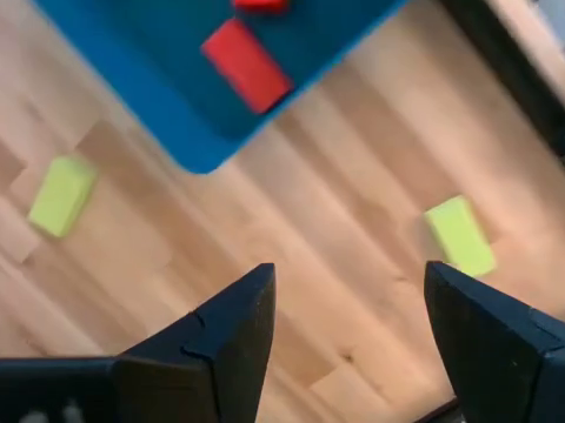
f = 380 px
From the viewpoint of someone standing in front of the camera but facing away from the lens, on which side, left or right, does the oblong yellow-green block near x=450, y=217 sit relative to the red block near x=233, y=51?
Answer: right
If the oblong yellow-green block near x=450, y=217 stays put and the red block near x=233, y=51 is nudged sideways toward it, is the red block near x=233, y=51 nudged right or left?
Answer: right
